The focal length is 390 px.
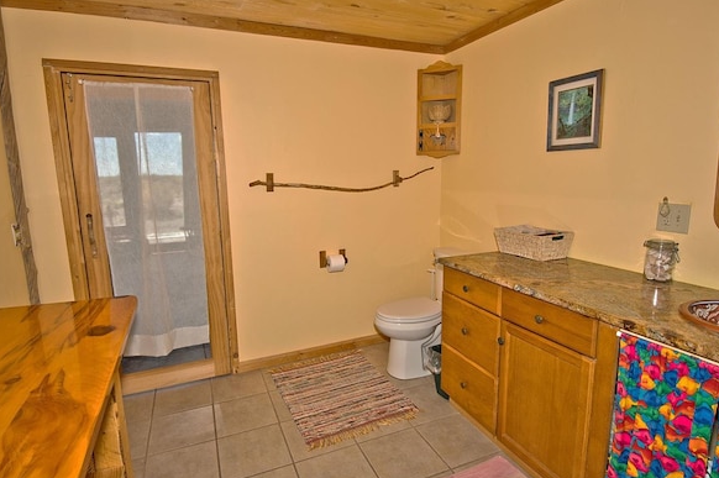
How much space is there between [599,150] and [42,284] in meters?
3.23

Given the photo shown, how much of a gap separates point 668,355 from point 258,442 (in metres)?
1.91

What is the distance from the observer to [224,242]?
264 centimetres

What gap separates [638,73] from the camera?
73.1 inches

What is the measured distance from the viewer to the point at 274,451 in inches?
81.9

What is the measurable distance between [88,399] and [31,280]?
181 cm

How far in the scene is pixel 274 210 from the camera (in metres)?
2.76

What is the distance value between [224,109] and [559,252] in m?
2.21

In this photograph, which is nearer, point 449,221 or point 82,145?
point 82,145

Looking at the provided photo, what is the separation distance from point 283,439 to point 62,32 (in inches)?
102

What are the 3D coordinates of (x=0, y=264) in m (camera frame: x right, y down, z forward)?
(-1.75, 0.13, 1.88)

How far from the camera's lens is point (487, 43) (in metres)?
2.67

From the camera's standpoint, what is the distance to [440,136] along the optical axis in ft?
10.1

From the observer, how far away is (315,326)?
9.98ft

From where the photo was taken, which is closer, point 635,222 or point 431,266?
point 635,222

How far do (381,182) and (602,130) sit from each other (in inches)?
59.0

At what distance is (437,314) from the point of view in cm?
268

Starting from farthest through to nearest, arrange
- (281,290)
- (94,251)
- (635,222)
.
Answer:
(281,290) → (94,251) → (635,222)

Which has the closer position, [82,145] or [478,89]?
[82,145]

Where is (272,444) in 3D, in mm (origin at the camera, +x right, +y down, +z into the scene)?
(-472, 1107, 2136)

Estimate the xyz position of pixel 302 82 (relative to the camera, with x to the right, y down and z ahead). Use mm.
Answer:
(-402, -1095, 2710)

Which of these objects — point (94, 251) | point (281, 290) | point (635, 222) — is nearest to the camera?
point (635, 222)

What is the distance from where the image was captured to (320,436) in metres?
2.18
